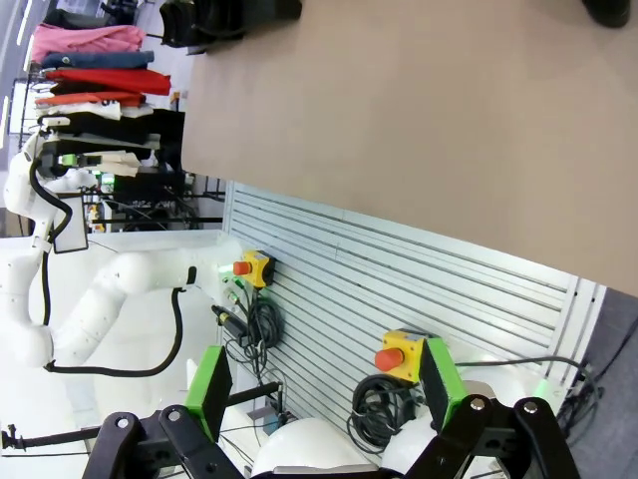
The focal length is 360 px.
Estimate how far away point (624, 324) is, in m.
0.978
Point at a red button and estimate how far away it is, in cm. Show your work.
Location: (389, 358)
Opposite edges: (375, 360), (403, 360)
Size in the image = 403 - 375 = 28 px
Physical size ≈ 4.8 cm
Depth = focal length × physical size / size in the image = 360 × 4.8 / 28 = 61.7 cm
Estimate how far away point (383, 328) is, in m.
0.711
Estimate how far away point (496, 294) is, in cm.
53.3
